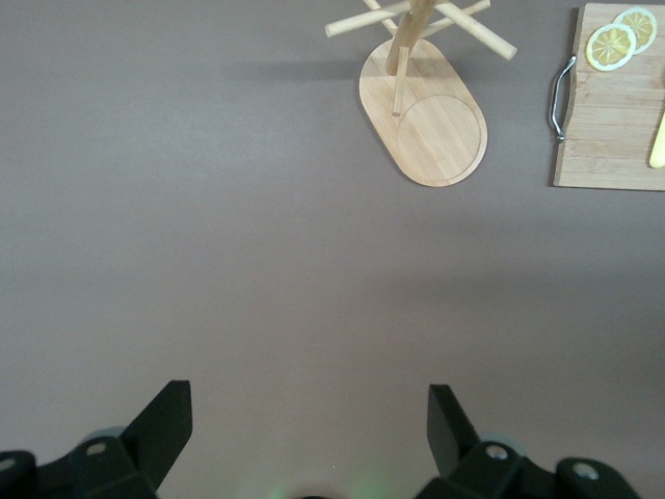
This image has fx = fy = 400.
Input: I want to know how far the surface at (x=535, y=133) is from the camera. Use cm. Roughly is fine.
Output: Maybe 58cm.
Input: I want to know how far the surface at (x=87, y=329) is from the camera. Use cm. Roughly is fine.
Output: Estimated at 66cm.
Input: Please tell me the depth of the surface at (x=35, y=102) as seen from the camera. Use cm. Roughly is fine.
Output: 59cm, roughly.
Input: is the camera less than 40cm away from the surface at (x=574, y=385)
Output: no
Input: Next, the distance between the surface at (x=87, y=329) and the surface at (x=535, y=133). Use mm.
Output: My estimate is 760mm.
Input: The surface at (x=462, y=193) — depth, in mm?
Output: 597mm from the camera.
